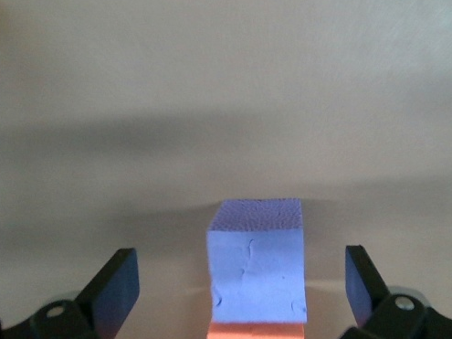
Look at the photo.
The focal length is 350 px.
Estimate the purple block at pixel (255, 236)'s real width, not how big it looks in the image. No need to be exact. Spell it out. Fifty-nine millimetres.
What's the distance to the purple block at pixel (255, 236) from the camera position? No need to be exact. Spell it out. Two hundred sixteen millimetres.
